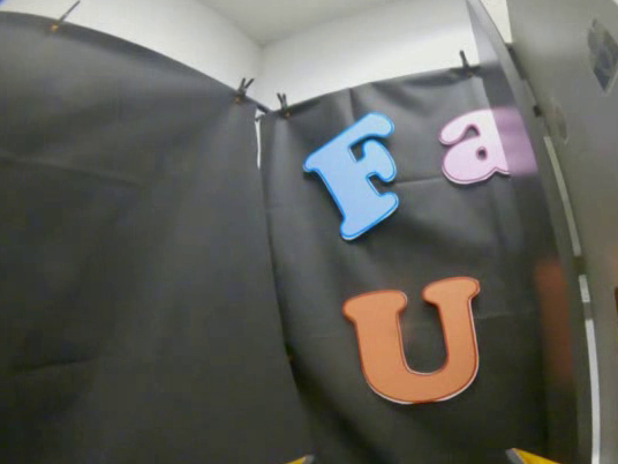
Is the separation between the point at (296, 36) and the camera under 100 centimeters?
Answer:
nope
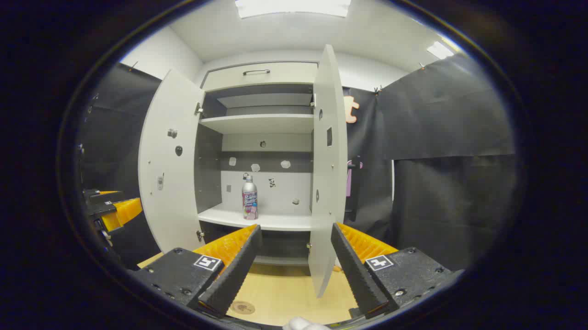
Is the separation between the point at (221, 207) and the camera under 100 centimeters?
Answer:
yep
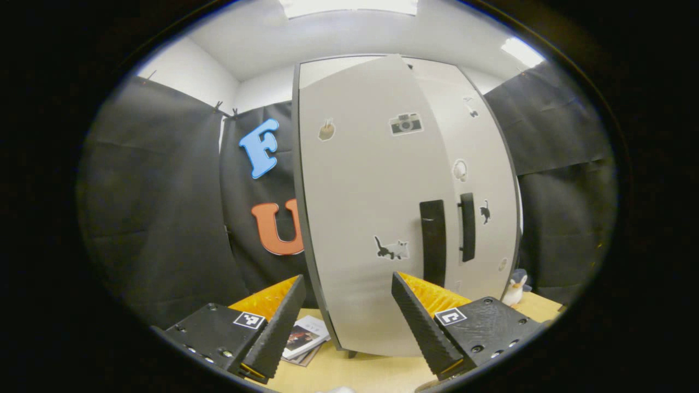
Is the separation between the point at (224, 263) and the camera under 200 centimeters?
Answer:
yep
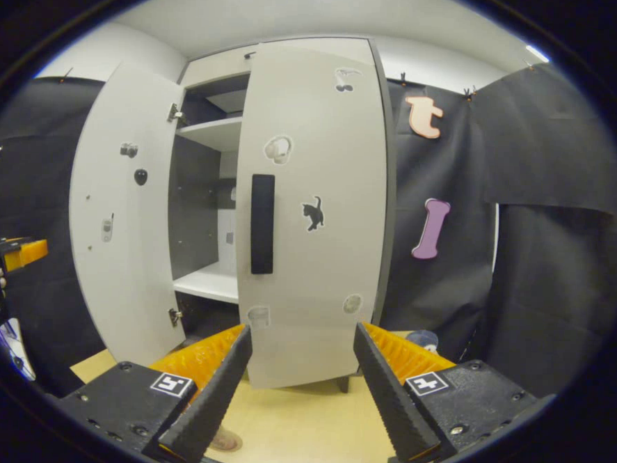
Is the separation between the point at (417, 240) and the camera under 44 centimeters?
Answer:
nope
